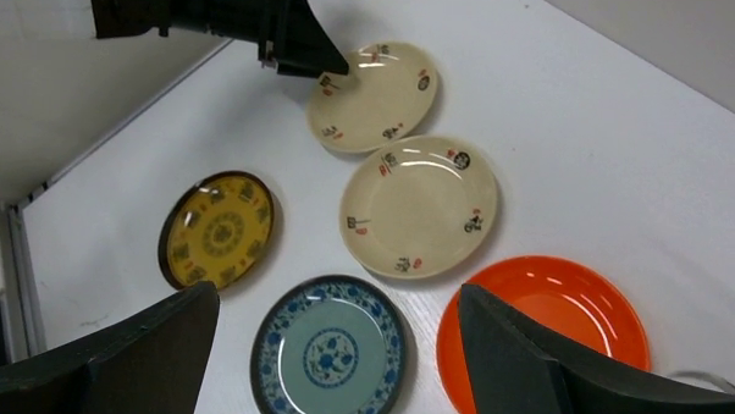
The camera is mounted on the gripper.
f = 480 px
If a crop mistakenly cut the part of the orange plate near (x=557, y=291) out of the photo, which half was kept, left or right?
left
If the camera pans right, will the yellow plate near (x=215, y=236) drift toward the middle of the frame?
no
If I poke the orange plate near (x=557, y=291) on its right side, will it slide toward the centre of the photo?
yes
